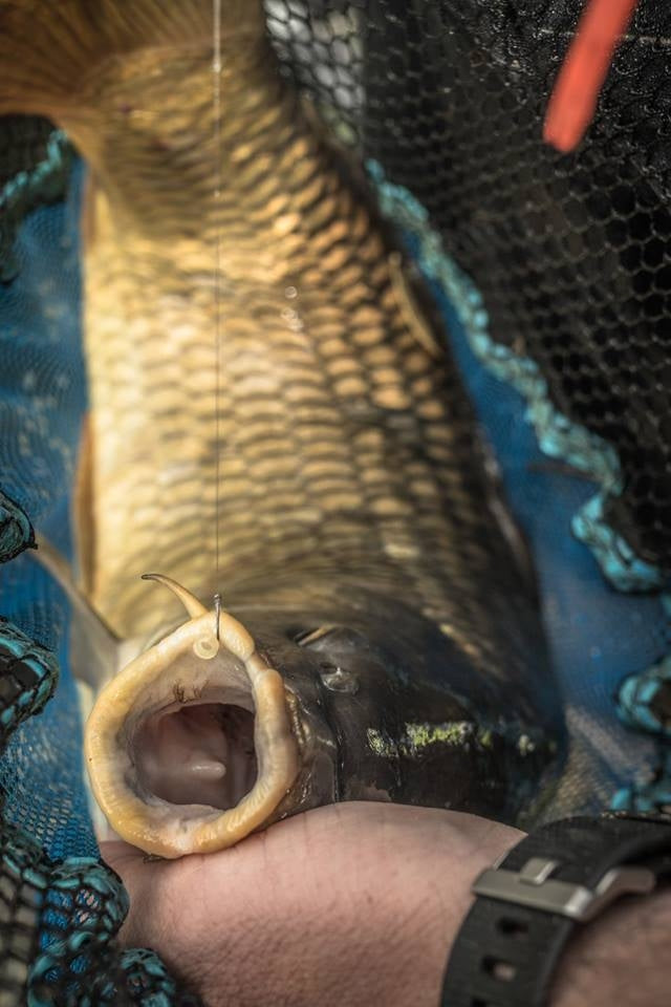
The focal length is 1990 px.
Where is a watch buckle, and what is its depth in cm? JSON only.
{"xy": [562, 893], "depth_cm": 30.5}
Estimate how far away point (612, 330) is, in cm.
45.2
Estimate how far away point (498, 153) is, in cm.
45.5
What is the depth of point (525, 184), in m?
0.452
